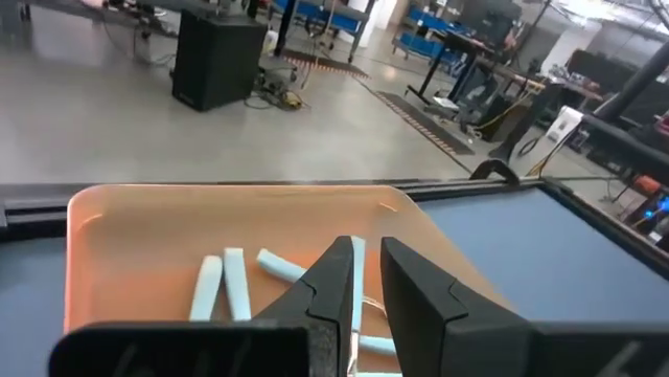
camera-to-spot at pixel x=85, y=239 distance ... 0.19 m.
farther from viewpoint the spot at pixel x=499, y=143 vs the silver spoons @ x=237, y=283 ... The spot at pixel x=499, y=143.
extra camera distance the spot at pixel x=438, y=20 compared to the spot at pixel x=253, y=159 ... 2.74 m.
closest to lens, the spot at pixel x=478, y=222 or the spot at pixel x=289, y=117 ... The spot at pixel x=478, y=222.
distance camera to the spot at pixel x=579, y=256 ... 0.52 m.
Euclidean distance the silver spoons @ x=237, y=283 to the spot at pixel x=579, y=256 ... 0.53 m.
